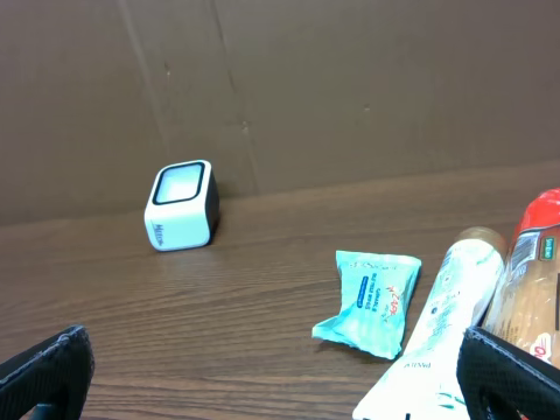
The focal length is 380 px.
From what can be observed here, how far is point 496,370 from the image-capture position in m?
0.08

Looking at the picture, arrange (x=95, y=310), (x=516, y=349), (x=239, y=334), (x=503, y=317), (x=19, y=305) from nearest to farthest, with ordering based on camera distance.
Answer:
(x=516, y=349) → (x=503, y=317) → (x=239, y=334) → (x=95, y=310) → (x=19, y=305)

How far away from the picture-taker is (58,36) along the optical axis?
0.59 m

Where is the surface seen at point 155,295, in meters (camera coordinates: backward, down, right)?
(-0.444, 0.101, -0.147)

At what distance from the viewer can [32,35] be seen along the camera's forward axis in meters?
0.60

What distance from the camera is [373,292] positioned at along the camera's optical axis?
0.33 metres

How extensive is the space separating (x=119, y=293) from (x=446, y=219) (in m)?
0.41

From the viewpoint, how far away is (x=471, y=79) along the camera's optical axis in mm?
530

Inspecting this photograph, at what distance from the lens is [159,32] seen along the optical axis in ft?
1.85

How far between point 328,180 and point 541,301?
15.91 inches

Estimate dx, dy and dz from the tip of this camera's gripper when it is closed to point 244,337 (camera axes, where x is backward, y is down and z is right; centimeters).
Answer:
(-26.1, 8.6, -3.2)

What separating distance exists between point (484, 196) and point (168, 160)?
19.56 inches

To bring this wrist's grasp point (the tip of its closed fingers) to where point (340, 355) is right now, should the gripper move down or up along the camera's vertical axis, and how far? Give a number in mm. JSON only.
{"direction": "down", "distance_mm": 87}

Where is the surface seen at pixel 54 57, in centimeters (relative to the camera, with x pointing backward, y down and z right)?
(-60.9, -25.0, -37.1)

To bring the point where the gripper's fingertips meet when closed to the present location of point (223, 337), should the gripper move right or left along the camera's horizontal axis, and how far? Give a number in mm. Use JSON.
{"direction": "left", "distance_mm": 52}

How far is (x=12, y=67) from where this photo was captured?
62.7 centimetres

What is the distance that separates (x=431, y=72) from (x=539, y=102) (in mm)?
155

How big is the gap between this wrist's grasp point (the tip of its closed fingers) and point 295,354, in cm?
24.9

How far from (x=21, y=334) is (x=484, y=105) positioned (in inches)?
26.32

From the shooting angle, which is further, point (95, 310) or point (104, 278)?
point (104, 278)

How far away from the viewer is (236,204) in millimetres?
634

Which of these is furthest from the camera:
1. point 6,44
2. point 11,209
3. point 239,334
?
point 11,209

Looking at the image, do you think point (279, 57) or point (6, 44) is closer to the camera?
point (279, 57)

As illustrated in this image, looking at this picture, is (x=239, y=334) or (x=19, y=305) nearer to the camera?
(x=239, y=334)

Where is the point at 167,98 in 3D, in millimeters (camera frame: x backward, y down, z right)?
(-611, -181, -183)

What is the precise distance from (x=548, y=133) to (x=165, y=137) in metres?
0.59

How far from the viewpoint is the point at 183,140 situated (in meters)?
0.64
